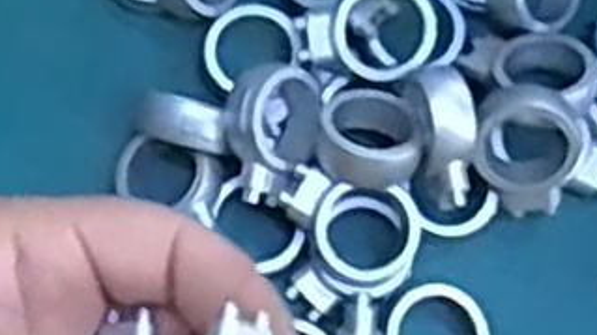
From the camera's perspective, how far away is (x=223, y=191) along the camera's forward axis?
31.9 cm

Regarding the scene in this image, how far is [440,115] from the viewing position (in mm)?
306

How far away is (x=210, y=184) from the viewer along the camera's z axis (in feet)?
1.032

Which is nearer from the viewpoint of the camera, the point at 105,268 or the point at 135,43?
the point at 105,268

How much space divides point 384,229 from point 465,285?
2.5cm

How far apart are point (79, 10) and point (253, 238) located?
7.5cm

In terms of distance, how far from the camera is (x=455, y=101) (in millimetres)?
309

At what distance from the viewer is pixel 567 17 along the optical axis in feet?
1.128

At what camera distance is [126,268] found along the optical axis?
9.89 inches

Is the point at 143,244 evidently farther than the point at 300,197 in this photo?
No

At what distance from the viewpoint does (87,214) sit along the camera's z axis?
9.89 inches

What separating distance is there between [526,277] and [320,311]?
54mm

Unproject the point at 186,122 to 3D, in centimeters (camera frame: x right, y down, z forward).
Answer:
(-2.7, -1.1, 31.0)

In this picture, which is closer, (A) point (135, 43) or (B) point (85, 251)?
(B) point (85, 251)

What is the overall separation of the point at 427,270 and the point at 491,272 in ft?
0.054

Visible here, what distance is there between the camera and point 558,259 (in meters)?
0.335

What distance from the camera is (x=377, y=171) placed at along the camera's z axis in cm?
31.0

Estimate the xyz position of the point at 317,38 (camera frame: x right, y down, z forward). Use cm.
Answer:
(0.5, -3.2, 32.0)

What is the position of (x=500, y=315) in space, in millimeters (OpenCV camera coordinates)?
(51, 37, 330)

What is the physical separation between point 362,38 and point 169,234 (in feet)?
0.325

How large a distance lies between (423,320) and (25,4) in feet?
0.427
